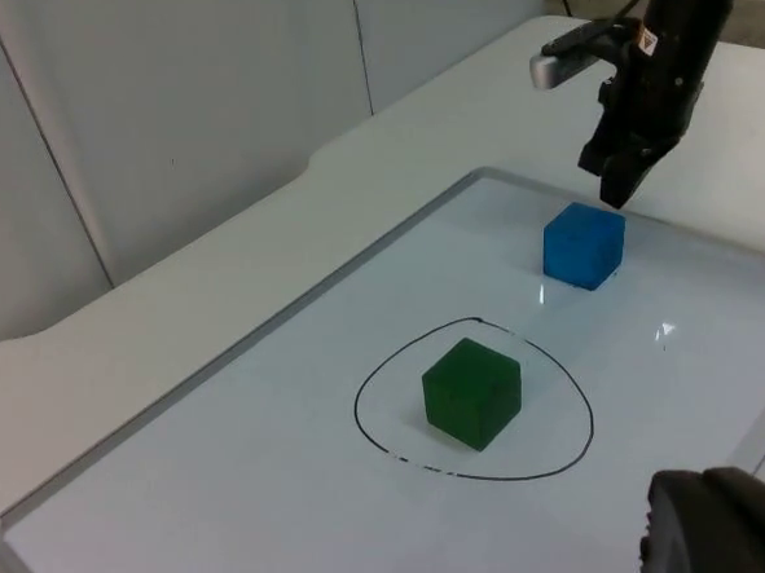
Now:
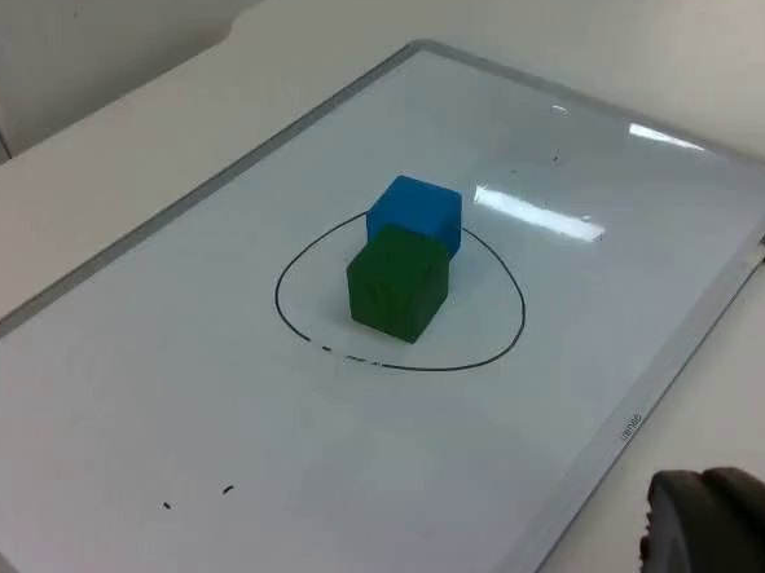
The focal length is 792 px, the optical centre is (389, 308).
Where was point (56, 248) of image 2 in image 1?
[155, 369]
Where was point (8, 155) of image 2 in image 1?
[111, 285]
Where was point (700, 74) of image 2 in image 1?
[753, 189]
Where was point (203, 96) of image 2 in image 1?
[285, 226]
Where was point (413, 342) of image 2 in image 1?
[482, 450]
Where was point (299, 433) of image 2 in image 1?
[380, 542]
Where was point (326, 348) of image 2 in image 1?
[403, 459]
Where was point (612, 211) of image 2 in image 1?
[674, 322]
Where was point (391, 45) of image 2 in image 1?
[455, 174]
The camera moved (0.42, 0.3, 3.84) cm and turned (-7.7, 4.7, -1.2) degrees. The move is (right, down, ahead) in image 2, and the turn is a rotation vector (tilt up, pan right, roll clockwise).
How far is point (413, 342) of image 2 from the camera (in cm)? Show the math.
Match in image 1: (482, 450)
Lens distortion: small
Corrected for the turn = (482, 450) rotated by (7.7, -4.7, 1.2) degrees = (414, 343)
Shift in x = 414 - 413 = 1 px, too small to triangulate
Depth ≈ 51.5 cm
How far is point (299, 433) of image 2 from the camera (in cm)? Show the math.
Match in image 1: (380, 542)
Lens distortion: small
Corrected for the turn = (380, 542) rotated by (7.7, -4.7, 1.2) degrees = (312, 430)
Shift in x = 312 - 299 = 13 px
Pixels from centre = 312 - 389 = -77 px
Depth = (focal length * move right - pixels from centre * move ahead) / shift = (792 * 0.42 - (-77) * 3.84) / 13 = (332.64 - (-295.68)) / 13 = 628.32 / 13 = 48.3 cm
